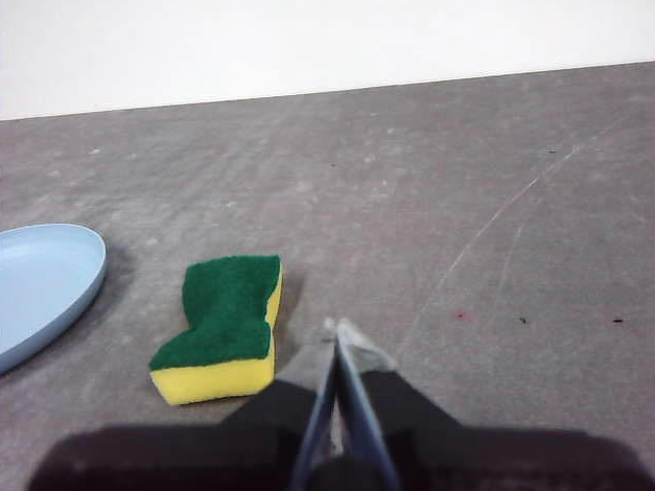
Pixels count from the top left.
point (59,150) camera depth (mm)	718
farther one between point (124,62) and point (610,118)	point (124,62)
more distant of point (5,390) / point (563,15)	point (563,15)
sensor-to-point (538,386) distance (mm)	250
estimated depth of point (306,323) (mm)	318
